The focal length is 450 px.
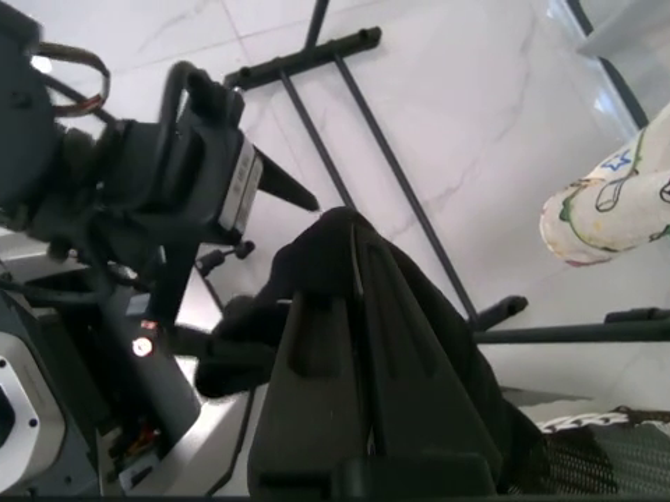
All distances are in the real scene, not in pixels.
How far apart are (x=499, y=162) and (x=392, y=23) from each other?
441mm

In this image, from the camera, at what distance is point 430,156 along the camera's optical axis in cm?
109.6

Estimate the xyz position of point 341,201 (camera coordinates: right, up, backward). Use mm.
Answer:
(13, 112, -1025)

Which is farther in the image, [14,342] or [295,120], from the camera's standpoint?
[295,120]

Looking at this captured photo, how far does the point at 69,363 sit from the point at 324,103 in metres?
0.80

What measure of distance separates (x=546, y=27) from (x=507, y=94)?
25.3 cm

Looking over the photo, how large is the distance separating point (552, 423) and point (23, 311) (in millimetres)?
598

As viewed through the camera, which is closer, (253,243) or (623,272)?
(253,243)

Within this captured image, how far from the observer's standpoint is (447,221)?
1.07 metres

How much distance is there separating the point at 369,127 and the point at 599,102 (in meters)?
0.65

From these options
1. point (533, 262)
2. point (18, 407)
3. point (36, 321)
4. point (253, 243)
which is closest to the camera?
point (18, 407)

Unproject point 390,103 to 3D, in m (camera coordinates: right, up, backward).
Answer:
(0.131, 0.355, -1.100)

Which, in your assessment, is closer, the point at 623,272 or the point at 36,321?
the point at 36,321

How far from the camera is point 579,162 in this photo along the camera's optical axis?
118.8 centimetres

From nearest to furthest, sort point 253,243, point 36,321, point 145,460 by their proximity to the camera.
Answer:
point 36,321 → point 145,460 → point 253,243

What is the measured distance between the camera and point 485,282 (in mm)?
1066

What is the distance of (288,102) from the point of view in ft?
3.41

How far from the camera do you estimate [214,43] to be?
1025mm

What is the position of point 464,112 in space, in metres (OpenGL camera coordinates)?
(0.319, 0.345, -1.142)

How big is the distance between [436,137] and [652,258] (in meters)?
0.63

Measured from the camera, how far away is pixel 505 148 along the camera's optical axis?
1.15 meters

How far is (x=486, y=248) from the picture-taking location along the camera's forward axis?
1.08 metres

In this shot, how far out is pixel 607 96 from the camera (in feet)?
4.09
